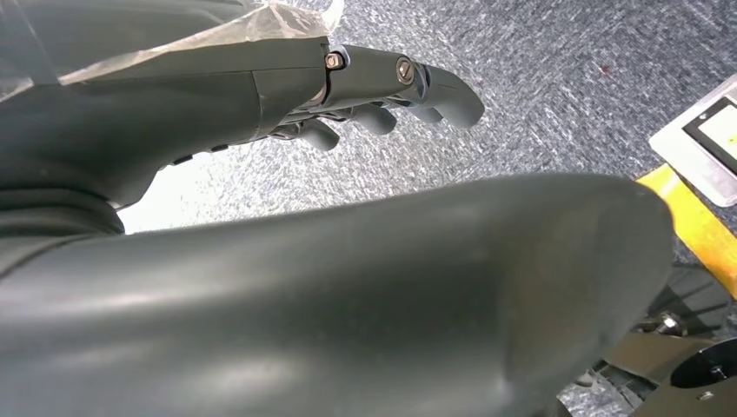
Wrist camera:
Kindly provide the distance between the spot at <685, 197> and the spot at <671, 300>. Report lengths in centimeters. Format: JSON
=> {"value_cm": 12.4}
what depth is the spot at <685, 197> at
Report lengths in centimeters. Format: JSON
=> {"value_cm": 44.4}
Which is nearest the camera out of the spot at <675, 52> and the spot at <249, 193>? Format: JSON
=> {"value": "spot at <675, 52>"}
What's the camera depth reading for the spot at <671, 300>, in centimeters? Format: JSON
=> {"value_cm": 44.5}
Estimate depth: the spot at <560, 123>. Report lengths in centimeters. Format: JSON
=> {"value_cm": 52.6}
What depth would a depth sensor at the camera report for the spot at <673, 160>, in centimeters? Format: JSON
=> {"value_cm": 44.7}
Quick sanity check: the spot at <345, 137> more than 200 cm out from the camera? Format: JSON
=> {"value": false}
